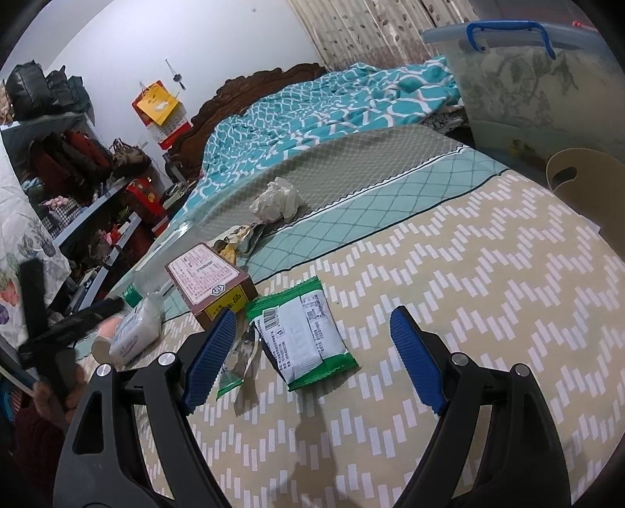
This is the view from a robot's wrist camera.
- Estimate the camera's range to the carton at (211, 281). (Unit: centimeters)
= 20.0
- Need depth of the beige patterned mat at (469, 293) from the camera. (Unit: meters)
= 0.129
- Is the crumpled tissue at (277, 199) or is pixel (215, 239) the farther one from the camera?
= pixel (215, 239)
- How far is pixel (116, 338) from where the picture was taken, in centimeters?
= 23.6
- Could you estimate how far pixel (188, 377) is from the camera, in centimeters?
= 6.4
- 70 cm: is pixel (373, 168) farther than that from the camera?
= nope
